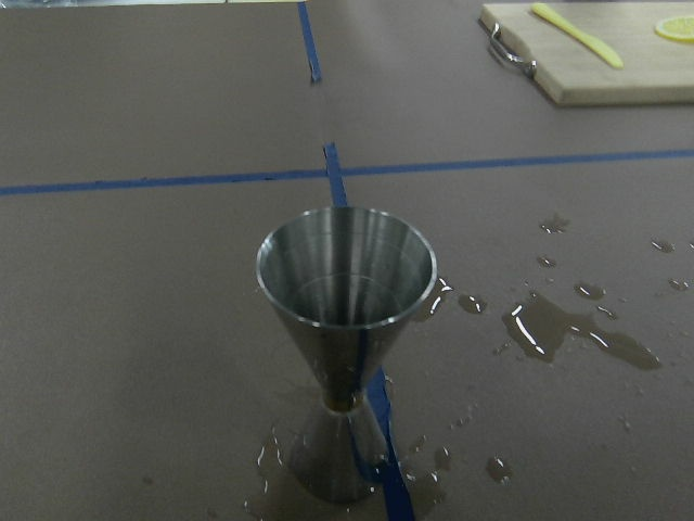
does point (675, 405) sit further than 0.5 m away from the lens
no
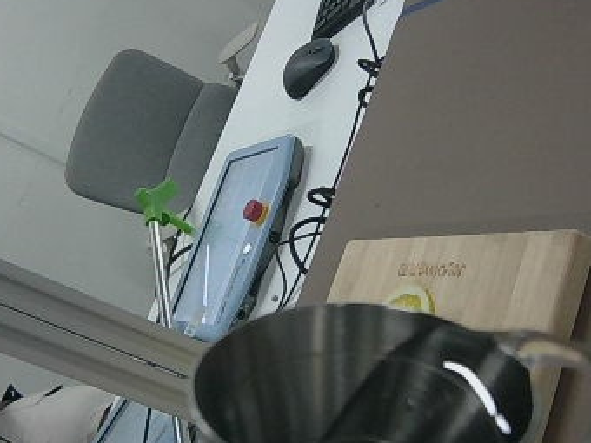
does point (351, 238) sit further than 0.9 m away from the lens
no
